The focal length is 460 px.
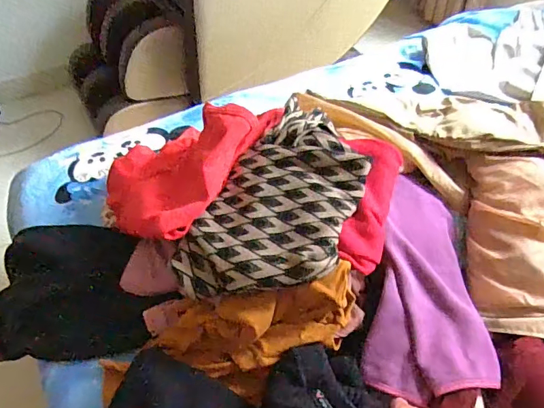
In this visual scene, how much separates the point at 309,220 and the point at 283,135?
15.3 centimetres

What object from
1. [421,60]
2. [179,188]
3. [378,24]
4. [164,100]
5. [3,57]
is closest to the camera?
[179,188]

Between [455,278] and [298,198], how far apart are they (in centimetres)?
26.3

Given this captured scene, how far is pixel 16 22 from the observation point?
175.9cm

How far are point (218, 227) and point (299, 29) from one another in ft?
3.331

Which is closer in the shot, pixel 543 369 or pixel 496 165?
pixel 543 369

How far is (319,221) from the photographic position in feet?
1.900

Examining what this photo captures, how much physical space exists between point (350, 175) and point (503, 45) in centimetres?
72.4

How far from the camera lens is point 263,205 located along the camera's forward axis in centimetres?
60.9

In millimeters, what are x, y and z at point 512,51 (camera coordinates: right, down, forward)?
(557, -353, 1054)

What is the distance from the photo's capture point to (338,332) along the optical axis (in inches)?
23.63

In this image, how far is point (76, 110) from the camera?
1.956 meters

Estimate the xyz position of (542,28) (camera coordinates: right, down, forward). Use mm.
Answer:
(647, -419, 1086)

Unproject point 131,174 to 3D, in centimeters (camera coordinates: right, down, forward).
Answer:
(-23.3, -4.9, 76.3)

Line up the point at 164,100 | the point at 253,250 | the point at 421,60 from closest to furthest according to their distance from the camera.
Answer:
the point at 253,250 < the point at 421,60 < the point at 164,100

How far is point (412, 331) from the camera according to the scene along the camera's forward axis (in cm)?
59.4

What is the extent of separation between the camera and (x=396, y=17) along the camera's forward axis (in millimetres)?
2134

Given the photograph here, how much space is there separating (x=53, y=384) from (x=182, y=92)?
1.055 metres

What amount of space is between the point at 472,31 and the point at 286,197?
811 millimetres

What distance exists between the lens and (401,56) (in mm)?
1107

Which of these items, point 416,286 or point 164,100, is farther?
point 164,100

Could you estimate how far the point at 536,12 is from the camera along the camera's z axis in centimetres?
115.2
